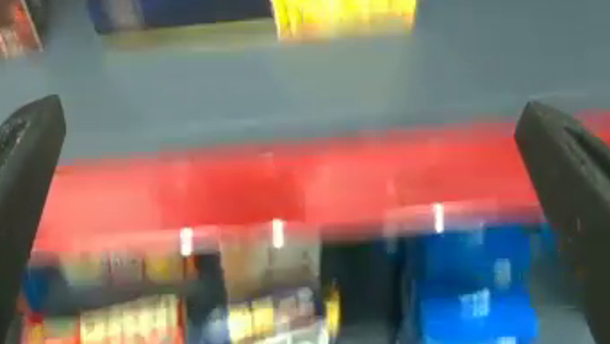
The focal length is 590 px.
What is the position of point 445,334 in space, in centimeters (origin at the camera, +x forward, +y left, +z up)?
(49.9, -11.3, -13.3)

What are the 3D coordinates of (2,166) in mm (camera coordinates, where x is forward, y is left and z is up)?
(94, 51, 1)

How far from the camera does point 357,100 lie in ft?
0.861

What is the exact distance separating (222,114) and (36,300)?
39.4 centimetres

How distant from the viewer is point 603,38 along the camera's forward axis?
0.299 m

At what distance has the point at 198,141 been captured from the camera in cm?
24.4

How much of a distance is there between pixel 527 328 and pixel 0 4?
17.90 inches

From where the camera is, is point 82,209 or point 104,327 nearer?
point 82,209

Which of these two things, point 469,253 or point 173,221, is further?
point 469,253

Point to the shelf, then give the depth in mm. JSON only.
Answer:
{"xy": [601, 20], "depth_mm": 308}

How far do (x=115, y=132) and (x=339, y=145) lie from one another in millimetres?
96

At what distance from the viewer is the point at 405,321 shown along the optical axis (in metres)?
0.547

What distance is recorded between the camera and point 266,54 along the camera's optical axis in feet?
0.913

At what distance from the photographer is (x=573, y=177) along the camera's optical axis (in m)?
0.109

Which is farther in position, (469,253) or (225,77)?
(469,253)

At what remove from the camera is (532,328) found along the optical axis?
19.80 inches

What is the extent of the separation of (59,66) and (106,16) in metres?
0.033

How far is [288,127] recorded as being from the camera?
251 mm
